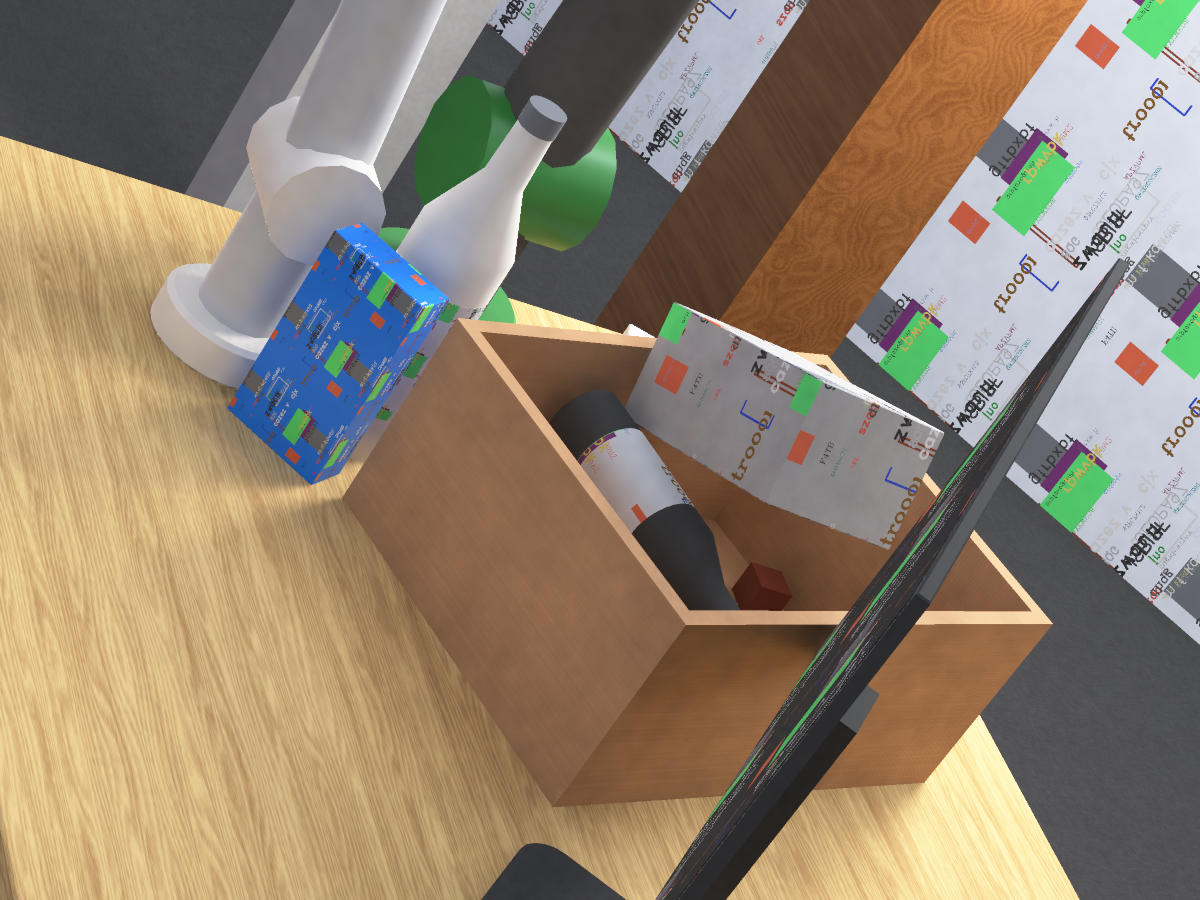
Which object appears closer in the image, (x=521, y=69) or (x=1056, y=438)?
(x=521, y=69)

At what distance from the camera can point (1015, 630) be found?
2135mm

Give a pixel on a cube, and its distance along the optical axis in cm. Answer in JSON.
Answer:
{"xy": [761, 589], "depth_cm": 227.2}

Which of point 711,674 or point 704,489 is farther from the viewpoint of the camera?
point 704,489

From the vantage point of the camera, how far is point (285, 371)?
2.089 m

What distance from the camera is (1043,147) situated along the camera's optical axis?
480.8cm

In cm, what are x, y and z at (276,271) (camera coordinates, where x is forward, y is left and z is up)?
(211.4, 23.2, 12.8)

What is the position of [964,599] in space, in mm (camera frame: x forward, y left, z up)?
(2202, -273, -112)

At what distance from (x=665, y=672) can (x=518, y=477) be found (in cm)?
17.9

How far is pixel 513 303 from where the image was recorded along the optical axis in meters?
2.496

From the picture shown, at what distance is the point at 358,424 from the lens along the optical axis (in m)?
2.087

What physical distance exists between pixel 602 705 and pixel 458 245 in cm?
35.9

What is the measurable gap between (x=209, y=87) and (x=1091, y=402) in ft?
5.008

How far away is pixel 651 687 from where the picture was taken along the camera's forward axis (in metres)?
1.907

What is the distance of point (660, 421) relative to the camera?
2122mm

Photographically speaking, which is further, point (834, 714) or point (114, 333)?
point (114, 333)

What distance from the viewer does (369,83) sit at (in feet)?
6.670

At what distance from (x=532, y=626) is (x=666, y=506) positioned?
0.156 meters

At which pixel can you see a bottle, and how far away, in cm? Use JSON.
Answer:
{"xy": [644, 497], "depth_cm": 207.3}
